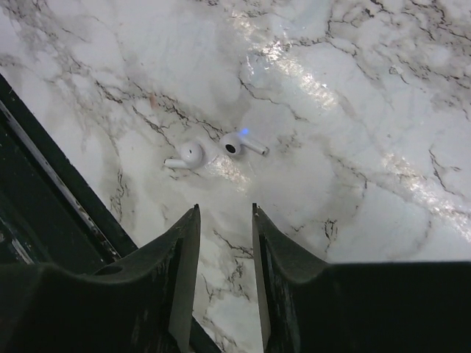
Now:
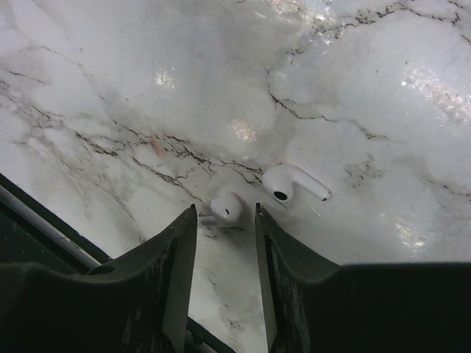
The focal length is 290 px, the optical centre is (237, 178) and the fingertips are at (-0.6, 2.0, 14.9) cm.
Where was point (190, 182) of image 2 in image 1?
[170, 131]
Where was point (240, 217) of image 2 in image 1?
[199, 164]
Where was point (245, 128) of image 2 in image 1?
[218, 98]
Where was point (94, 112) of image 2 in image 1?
[115, 68]
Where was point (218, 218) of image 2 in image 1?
[184, 160]
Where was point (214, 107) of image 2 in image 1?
[200, 80]
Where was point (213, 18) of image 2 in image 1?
[214, 23]
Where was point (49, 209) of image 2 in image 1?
[52, 138]
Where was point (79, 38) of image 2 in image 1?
[122, 17]
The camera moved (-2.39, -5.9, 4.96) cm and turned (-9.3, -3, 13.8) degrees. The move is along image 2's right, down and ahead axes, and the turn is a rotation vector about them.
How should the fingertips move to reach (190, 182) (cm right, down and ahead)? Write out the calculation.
Match in image 1: (170, 131)
Lens distortion: small
Corrected for the turn = (170, 131) rotated by (9.3, 3, -13.8) degrees = (168, 99)
Shift in y = 99 - 182 = -83 px
Pixels from centre = 99 - 178 = -79 px
Depth = (focal length * move down - pixels from centre * move ahead) / shift = (290 * (-5.9) - (-79) * 4.96) / (-83) = (-1711 - (-391.84)) / (-83) = -1319.16 / (-83) = 15.9 cm
Right of the camera = (x - centre x) * depth / focal length = (190 - 237) * 15.9 / 290 = -2.6 cm
Down from the camera = (y - centre y) * depth / focal length = (182 - 178) * 15.9 / 290 = 0.2 cm
Offset = (right, down, depth) - fingertips = (-2.6, 0.2, 15.9) - (-0.6, 2.0, 14.9) = (-2.0, -1.8, 1.0) cm
Between the fingers? no
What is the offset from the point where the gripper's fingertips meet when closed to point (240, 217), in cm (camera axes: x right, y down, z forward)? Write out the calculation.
Match in image 1: (199, 164)
Lens distortion: small
Corrected for the turn = (199, 164) rotated by (9.3, 3, -13.8) degrees = (206, 125)
Shift in y = 125 - 217 = -92 px
Pixels from centre = 125 - 178 = -53 px
Depth = (focal length * move down - pixels from centre * move ahead) / shift = (290 * (-5.9) - (-53) * 4.96) / (-92) = (-1711 - (-262.88)) / (-92) = -1448.12 / (-92) = 15.7 cm
Right of the camera = (x - centre x) * depth / focal length = (240 - 237) * 15.7 / 290 = 0.2 cm
Down from the camera = (y - centre y) * depth / focal length = (217 - 178) * 15.7 / 290 = 2.1 cm
Offset = (right, down, depth) - fingertips = (0.2, 2.1, 15.7) - (-0.6, 2.0, 14.9) = (0.8, 0.1, 0.8) cm
Between the fingers? yes
